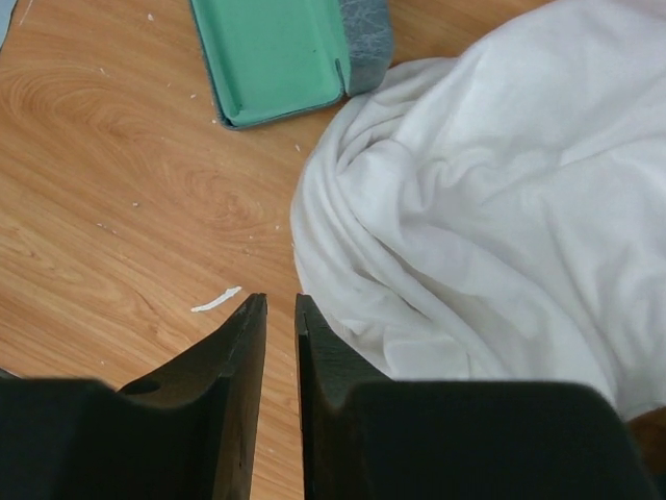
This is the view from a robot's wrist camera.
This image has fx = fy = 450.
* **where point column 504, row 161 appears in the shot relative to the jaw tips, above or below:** above
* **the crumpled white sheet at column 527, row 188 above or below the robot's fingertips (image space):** above
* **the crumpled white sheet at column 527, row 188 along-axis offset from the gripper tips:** 84 mm
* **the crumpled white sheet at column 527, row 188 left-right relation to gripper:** right
